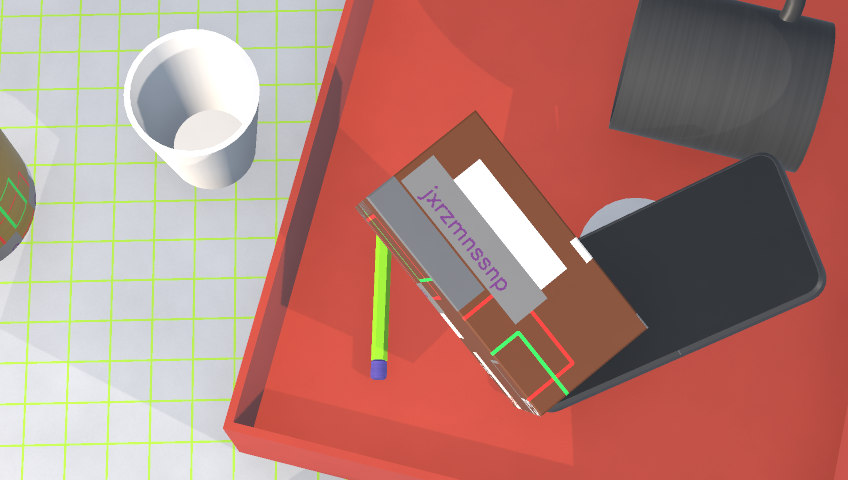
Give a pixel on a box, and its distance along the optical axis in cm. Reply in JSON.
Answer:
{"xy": [501, 266], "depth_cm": 76.2}

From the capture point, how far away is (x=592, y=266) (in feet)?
2.515

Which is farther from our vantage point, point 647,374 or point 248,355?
point 647,374

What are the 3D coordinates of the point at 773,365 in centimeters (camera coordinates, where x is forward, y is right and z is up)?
(87.6, 18.0, -6.5)

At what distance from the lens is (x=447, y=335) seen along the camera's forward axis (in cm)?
88.0

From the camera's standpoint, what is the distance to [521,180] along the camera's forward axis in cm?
76.5

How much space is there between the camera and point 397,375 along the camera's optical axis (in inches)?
34.42

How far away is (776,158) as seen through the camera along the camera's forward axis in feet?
2.815

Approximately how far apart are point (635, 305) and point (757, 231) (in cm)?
7.0

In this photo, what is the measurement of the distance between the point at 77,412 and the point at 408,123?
230mm

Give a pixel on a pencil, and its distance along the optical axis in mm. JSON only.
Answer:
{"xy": [380, 311], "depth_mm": 875}

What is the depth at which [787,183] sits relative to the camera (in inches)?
32.11

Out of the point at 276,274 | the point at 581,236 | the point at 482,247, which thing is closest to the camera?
the point at 482,247

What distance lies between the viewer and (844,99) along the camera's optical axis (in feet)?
3.001

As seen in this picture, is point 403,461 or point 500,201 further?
point 403,461

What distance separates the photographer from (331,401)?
871 mm

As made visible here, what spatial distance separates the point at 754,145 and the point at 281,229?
241 millimetres

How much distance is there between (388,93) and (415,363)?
149 millimetres

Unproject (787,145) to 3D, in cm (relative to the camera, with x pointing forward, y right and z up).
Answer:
(84.8, 18.1, 4.7)
